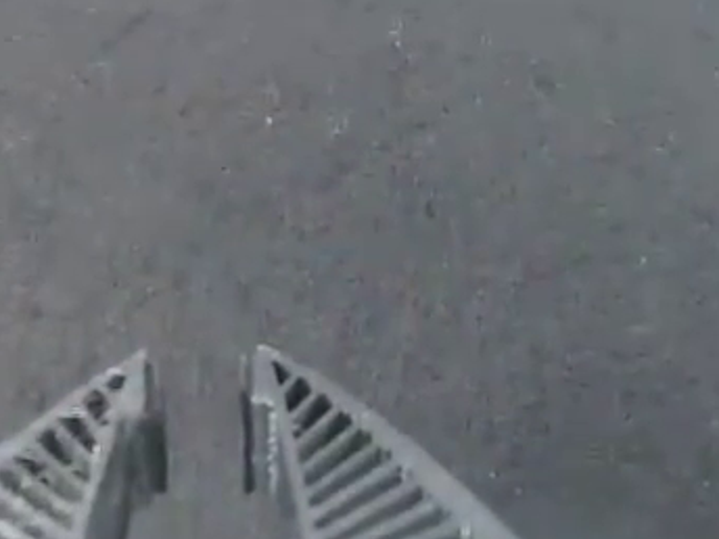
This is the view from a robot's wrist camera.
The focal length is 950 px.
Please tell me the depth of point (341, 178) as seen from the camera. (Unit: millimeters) 254
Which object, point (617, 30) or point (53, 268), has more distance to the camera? point (617, 30)
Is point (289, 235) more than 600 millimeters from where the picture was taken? no
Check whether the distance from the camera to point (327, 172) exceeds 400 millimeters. no
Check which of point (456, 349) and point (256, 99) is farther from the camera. point (256, 99)
